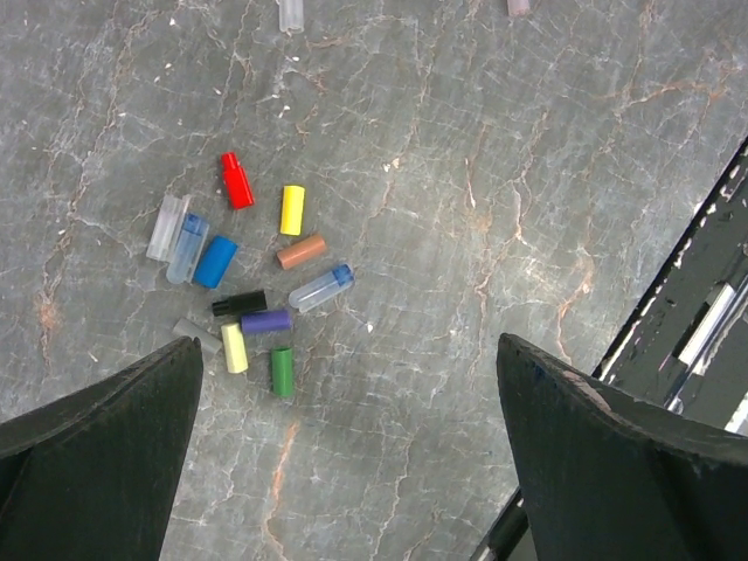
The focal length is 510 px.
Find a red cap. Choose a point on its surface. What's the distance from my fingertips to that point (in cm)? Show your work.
Where the fingertips would meet: at (347, 345), depth ≈ 14.9 cm
Red cap: at (234, 174), depth ≈ 30.6 cm
Ahead = object depth - fingertip depth = 30.6 - 14.9 = 15.7 cm
Right of the fingertips ≈ -7.1 cm
Down from the fingertips ≈ -8.4 cm
Total distance = √(ahead² + right² + down²) = √(15.7² + (-7.1)² + (-8.4)²) = 19.2 cm
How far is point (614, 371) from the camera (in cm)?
37.4
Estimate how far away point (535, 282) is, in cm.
35.8
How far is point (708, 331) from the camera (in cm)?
38.4
